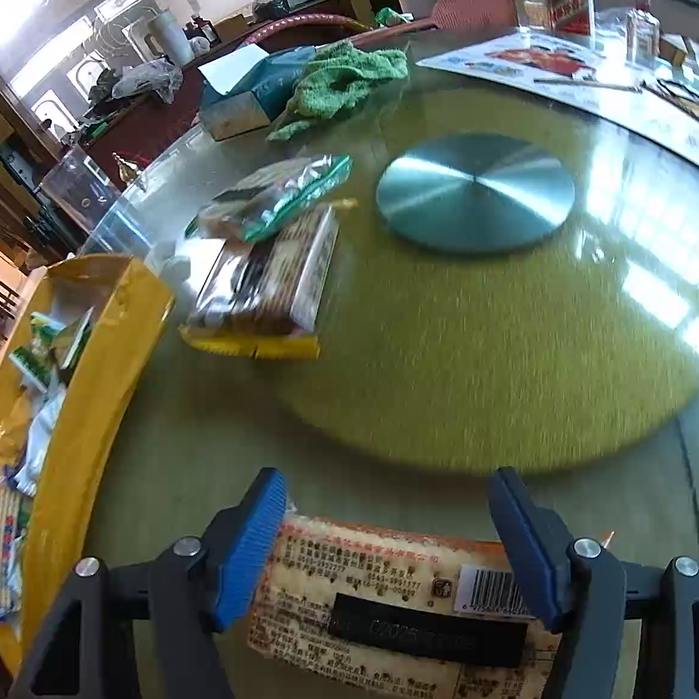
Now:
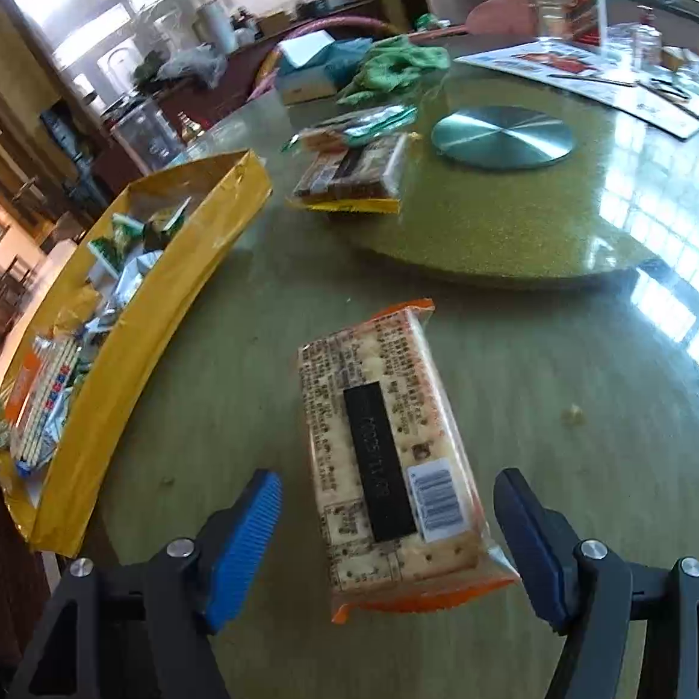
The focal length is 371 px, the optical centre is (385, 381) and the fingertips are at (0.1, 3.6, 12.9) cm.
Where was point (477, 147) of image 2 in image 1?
[437, 212]
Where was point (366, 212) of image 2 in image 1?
[275, 356]
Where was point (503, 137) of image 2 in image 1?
[475, 192]
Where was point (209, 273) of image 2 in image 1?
[119, 420]
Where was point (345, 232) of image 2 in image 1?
[260, 365]
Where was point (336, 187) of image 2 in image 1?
[233, 319]
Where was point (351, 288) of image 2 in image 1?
[274, 447]
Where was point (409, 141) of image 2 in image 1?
[337, 217]
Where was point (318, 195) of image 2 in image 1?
[214, 328]
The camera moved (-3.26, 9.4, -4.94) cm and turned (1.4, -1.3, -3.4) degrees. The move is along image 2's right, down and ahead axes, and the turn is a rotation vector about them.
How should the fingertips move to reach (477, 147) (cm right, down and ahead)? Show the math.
Match in image 1: (437, 212)
Lens distortion: too large to triangulate
Estimated depth ≈ 23.7 cm
Right of the camera ≈ 7.0 cm
Down from the camera ≈ -18.0 cm
Offset = (right, down, depth) - fingertips = (7.0, -18.0, 23.7) - (0.1, 3.6, 12.9) = (6.9, -21.6, 10.8) cm
If I closed now, would that point be between the fingertips? no
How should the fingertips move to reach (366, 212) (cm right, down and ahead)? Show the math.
Match in image 1: (275, 356)
Lens distortion: too large to triangulate
Estimated depth ≈ 23.4 cm
Right of the camera ≈ -1.3 cm
Down from the camera ≈ -11.5 cm
Offset = (right, down, depth) - fingertips = (-1.3, -11.5, 23.4) - (0.1, 3.6, 12.9) = (-1.4, -15.1, 10.5) cm
If I closed now, would that point be between the fingertips? no
